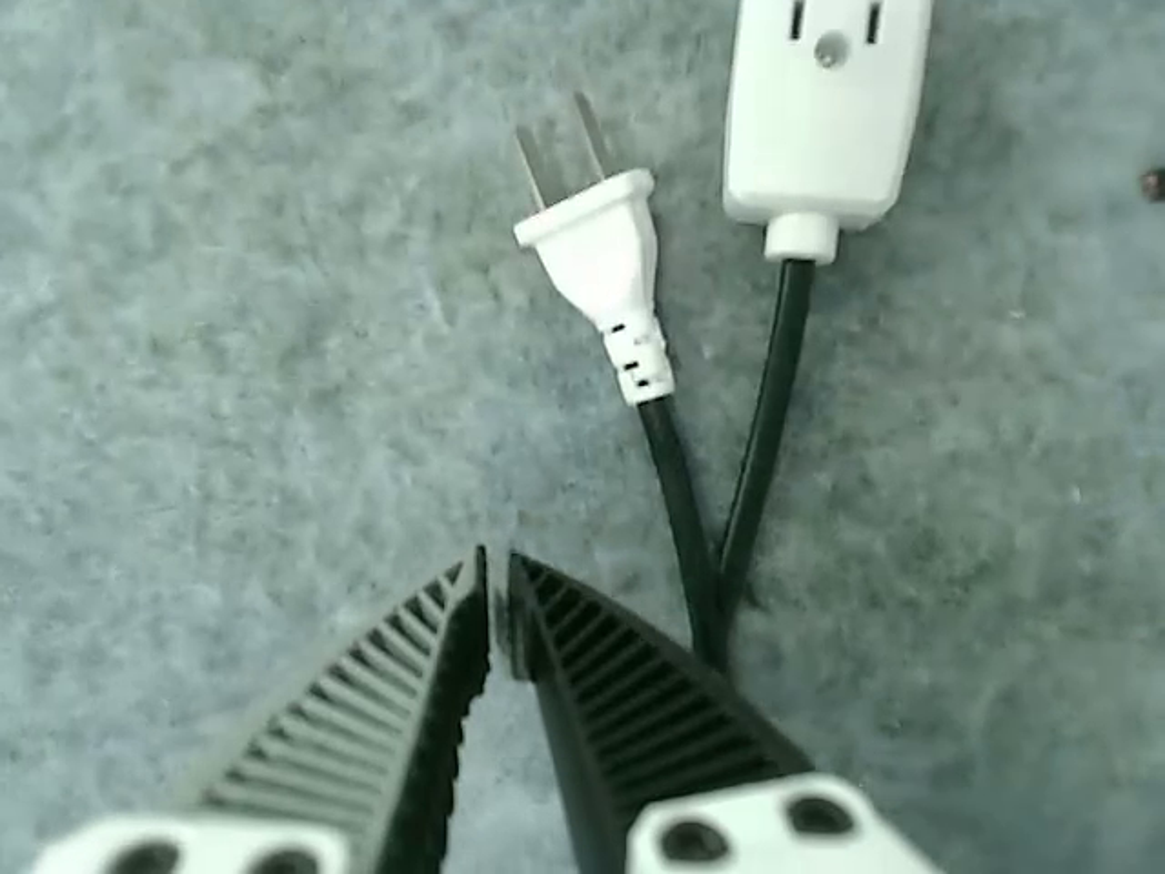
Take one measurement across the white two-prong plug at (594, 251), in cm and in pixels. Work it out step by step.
Real size ~ 1.9 cm
Endpoints: (540, 257), (655, 245)
Size in the image = sqrt((655 - 540)**2 + (257 - 245)**2) = 116 px
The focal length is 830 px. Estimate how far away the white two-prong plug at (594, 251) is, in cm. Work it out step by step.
Depth = focal length * real size / size in the image = 830 * 1.9 / 116 = 13.6 cm
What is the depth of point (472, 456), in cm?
14.2
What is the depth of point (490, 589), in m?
0.141
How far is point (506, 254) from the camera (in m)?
0.144
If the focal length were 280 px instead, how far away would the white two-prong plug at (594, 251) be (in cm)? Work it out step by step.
Depth = focal length * real size / size in the image = 280 * 1.9 / 116 = 4.6 cm
